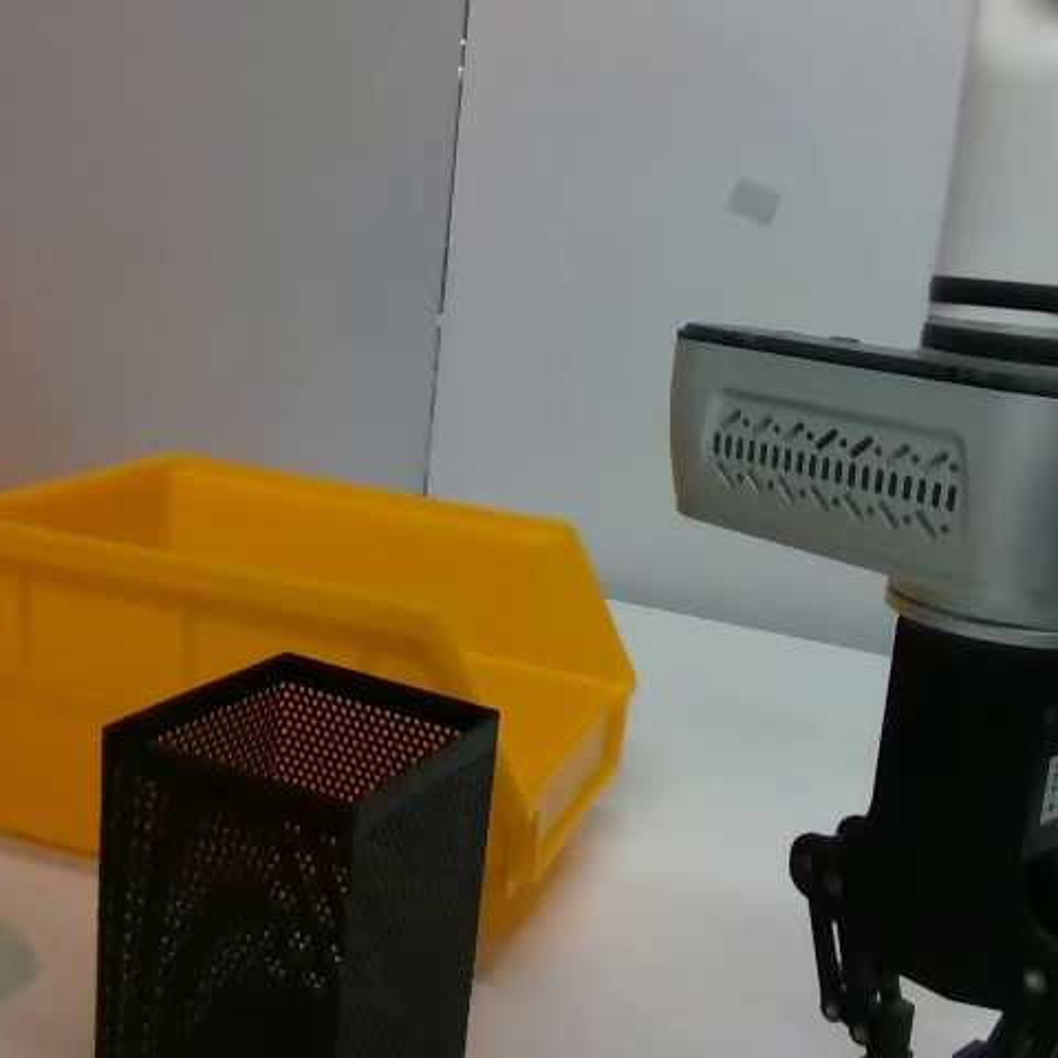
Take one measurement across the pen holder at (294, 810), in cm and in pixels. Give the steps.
Real span ≈ 9.8 cm
Edge pixels: (103, 853), (484, 863)
Apparent span = sqrt((484 - 103)^2 + (863 - 853)^2) = 381 px
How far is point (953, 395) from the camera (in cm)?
27.9
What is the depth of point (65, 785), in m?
0.474
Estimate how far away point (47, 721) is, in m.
0.468
